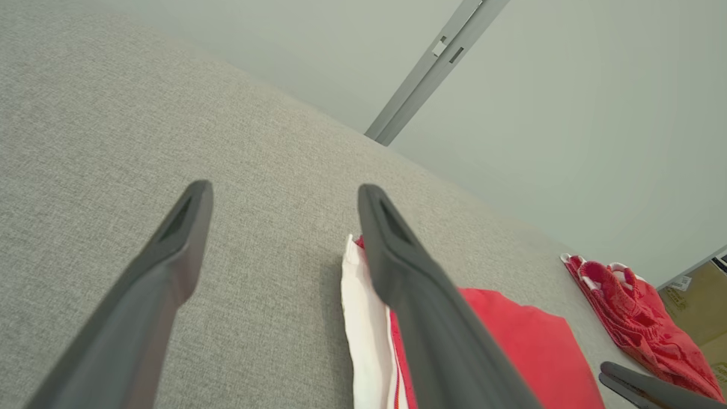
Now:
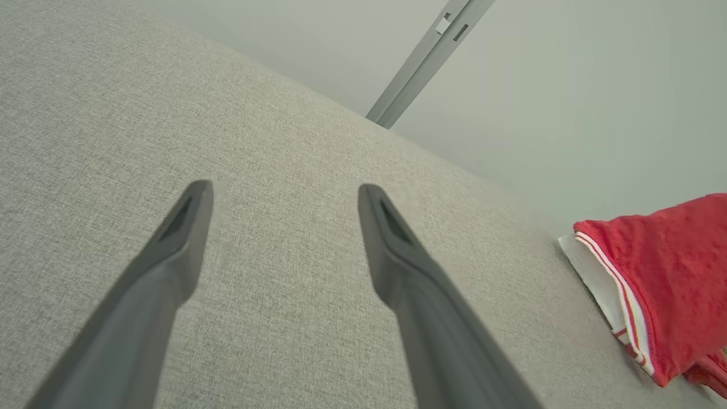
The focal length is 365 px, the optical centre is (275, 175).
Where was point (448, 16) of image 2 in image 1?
[444, 39]
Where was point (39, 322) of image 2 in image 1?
[66, 313]
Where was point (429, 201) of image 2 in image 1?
[423, 214]
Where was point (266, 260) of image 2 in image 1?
[269, 264]
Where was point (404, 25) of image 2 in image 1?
[402, 47]
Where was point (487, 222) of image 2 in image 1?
[479, 236]
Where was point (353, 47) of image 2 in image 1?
[353, 67]
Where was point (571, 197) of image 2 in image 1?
[566, 215]
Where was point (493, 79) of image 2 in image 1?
[488, 100]
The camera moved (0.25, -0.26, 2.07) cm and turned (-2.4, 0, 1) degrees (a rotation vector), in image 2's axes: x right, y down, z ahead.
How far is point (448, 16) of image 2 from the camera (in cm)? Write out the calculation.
Match in image 1: (444, 39)
Lens distortion: small
With the camera's turn undone = (444, 39) rotated by (2.4, 0, -1) degrees = (444, 18)
Shift in x = 444 - 448 = -4 px, too small to triangulate
Estimated depth ≈ 65.9 cm
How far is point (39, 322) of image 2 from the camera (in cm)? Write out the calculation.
Match in image 1: (66, 313)
Lens distortion: small
With the camera's turn undone = (66, 313) rotated by (2.4, 0, -1) degrees = (71, 299)
Shift in x = 71 - 39 = 32 px
Pixels from centre = 71 - 275 = -204 px
Depth = (focal length * move right - pixels from centre * move ahead) / shift = (365 * 0.25 - (-204) * 2.07) / 32 = (91.25 - (-422.28)) / 32 = 513.53 / 32 = 16.0 cm
